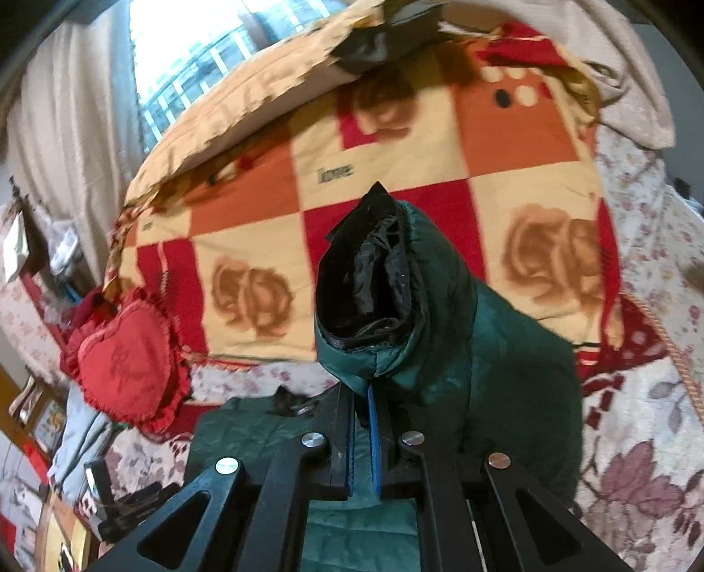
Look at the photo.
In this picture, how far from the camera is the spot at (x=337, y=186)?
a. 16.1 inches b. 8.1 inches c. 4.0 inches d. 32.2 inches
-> a
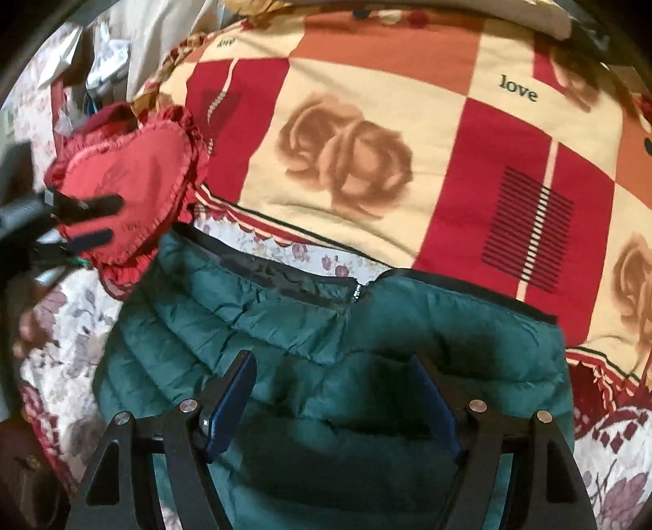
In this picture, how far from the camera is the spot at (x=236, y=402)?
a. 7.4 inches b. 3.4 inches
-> b
